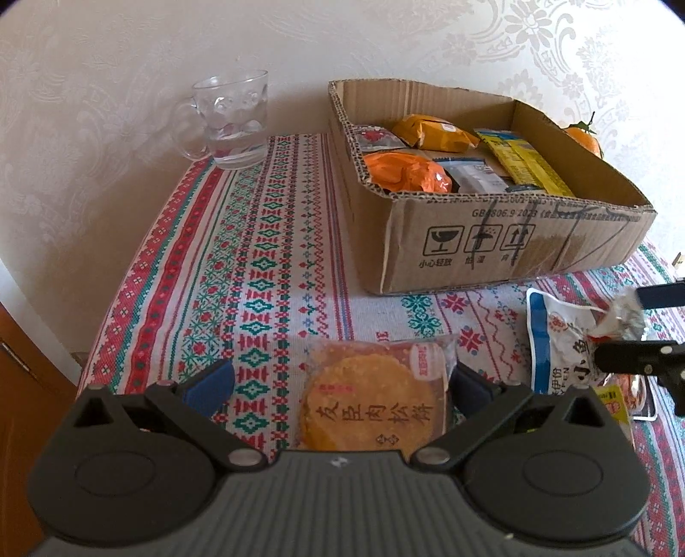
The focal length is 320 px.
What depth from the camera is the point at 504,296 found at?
190mm

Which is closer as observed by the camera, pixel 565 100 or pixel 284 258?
pixel 284 258

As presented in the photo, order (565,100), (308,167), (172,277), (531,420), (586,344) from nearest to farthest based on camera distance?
(531,420), (586,344), (172,277), (308,167), (565,100)

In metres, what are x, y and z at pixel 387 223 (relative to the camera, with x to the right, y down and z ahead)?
(0.022, -0.029, 0.143)

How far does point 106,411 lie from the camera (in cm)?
6.8

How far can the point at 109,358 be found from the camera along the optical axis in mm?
152

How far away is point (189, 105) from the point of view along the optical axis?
31.1 cm

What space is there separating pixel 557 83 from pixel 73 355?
1201 mm

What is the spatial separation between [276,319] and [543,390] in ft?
0.501

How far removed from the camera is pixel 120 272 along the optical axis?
47.5 cm

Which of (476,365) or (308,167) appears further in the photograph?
(308,167)

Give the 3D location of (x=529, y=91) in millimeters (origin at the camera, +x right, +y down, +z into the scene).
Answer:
(267, -274, 326)

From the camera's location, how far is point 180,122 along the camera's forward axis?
0.324 meters

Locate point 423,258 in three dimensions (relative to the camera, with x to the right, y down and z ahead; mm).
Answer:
(44, -15, 164)

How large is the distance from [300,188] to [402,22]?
0.240m

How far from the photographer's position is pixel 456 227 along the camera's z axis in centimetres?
15.0

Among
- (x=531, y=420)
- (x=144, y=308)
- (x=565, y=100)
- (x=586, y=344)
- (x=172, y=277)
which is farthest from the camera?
(x=565, y=100)

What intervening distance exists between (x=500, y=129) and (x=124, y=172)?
1.695 feet

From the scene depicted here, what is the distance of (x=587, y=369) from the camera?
136 mm

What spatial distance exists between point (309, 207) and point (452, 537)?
0.244m

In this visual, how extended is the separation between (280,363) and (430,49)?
37.6 cm

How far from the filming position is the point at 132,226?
0.418m

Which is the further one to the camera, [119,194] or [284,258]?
[119,194]
